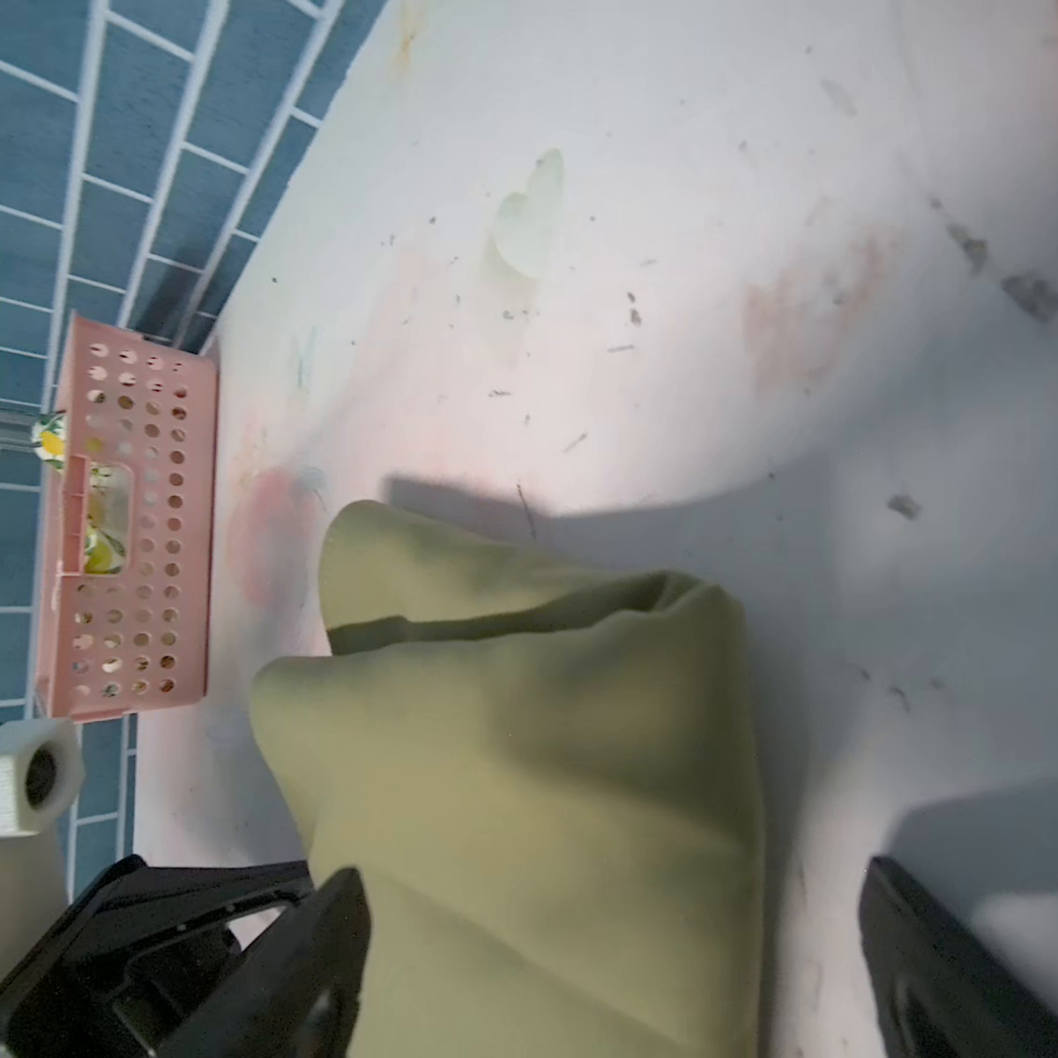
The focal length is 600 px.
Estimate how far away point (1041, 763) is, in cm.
8.2
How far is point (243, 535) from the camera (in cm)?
38.0
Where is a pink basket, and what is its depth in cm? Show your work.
Position in the image: (124, 626)
Edges: (119, 715), (134, 333)
Apparent size = √((134 − 119)² + (715 − 333)²) = 382 px
Physical size ≈ 23.9 cm
Distance = focal length × physical size / apparent size = 600 × 23.9 / 382 = 37.5 cm
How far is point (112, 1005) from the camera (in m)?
0.206
